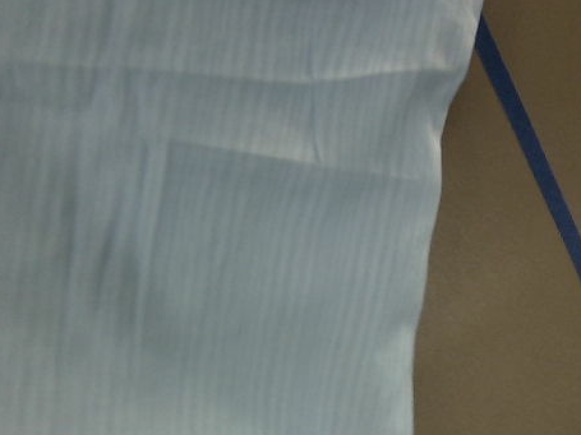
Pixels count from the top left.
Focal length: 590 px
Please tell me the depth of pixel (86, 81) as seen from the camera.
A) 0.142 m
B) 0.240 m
B
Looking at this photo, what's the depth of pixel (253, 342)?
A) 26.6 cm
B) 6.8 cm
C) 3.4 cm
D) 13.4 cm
A
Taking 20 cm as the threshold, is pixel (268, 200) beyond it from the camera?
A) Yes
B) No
A
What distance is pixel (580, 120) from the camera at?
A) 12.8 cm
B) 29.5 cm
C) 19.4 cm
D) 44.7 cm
B
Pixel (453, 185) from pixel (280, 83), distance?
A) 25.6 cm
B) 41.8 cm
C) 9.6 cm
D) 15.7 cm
C
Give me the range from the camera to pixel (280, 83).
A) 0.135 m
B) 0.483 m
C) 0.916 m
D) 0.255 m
D
